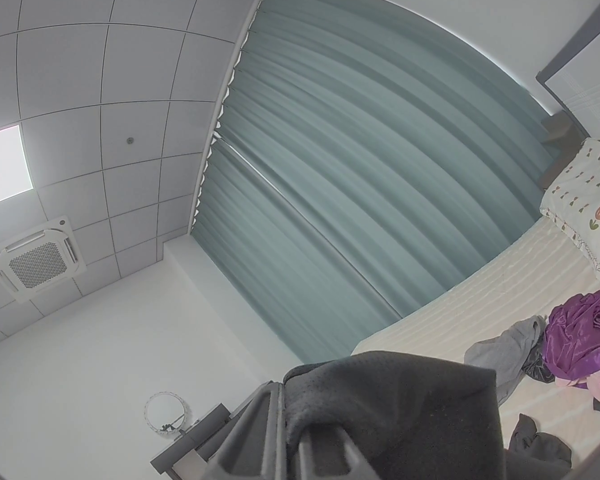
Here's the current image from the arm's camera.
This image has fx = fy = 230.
- measured depth of the surface at 100,140 (cm): 142
- measured depth of the surface at 332,125 (cm): 162
- measured depth of the surface at 292,109 (cm): 174
- measured depth of the surface at 208,172 (cm): 262
- measured depth of the surface at 96,235 (cm): 196
- measured depth of the surface at 298,115 (cm): 173
- 3D dist the surface at 163,135 to the surface at 100,140 (cm): 60
- true distance the surface at 96,235 to the surface at 292,109 (cm): 234
